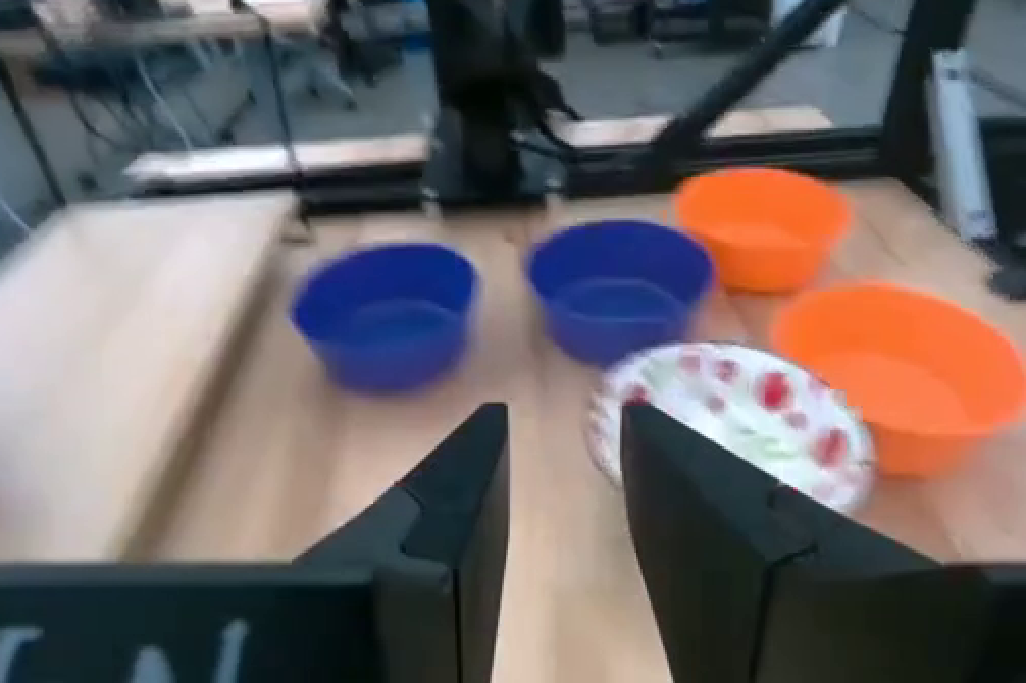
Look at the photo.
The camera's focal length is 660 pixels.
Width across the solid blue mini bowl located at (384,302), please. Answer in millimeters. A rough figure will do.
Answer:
114 millimetres
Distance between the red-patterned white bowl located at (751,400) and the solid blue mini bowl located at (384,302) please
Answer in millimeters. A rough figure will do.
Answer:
257 millimetres
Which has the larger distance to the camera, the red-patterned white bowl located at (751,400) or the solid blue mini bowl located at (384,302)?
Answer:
The solid blue mini bowl
